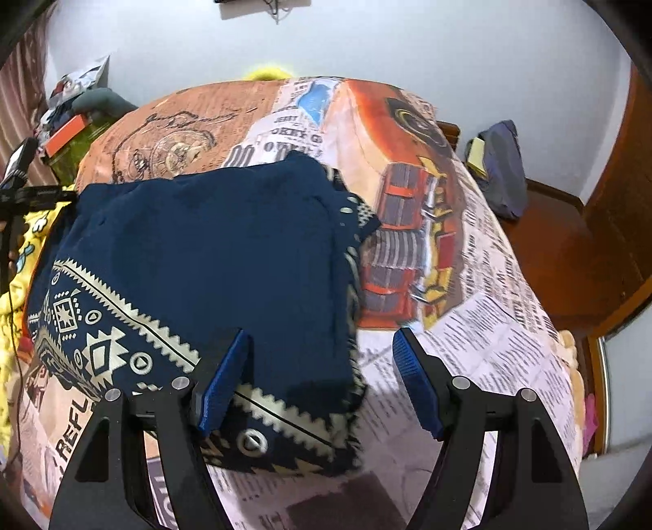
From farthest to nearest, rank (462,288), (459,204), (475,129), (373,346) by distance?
(475,129) → (459,204) → (462,288) → (373,346)

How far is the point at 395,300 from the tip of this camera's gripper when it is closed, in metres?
0.077

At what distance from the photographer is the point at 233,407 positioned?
85 mm

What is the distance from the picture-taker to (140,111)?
357 mm

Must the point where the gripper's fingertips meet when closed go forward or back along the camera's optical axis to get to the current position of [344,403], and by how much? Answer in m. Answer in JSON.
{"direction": "back", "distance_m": 0.035}

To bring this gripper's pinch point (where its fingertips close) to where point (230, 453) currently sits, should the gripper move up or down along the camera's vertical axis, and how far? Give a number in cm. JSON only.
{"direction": "down", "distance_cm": 3.8}

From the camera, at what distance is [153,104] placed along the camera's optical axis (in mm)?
368

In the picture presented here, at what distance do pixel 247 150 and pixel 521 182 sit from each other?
3.981ft

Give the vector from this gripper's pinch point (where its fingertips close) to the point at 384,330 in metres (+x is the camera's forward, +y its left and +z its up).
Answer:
(0.018, -0.039, -0.001)

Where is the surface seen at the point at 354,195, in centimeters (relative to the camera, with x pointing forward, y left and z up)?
(18.0, -2.7, 5.4)

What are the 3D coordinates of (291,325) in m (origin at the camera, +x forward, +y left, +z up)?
(0.114, 0.013, -0.027)

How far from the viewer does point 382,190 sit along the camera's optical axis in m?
0.266

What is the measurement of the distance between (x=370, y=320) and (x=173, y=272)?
125 mm

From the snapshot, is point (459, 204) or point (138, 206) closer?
point (138, 206)

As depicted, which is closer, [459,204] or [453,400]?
[453,400]

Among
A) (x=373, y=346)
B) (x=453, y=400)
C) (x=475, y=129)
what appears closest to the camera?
(x=453, y=400)

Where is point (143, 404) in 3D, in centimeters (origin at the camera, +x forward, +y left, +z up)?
(5.7, 5.7, -4.4)

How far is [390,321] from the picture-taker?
158mm

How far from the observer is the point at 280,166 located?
0.181 m

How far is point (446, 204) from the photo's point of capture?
0.861ft

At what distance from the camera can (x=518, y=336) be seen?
5.58 inches

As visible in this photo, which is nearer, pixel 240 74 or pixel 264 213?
pixel 264 213

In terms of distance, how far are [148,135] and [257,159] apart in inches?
10.81

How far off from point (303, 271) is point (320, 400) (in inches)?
2.57

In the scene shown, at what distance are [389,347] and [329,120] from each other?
29.9 cm

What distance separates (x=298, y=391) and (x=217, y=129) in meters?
0.423

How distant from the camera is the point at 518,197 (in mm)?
855
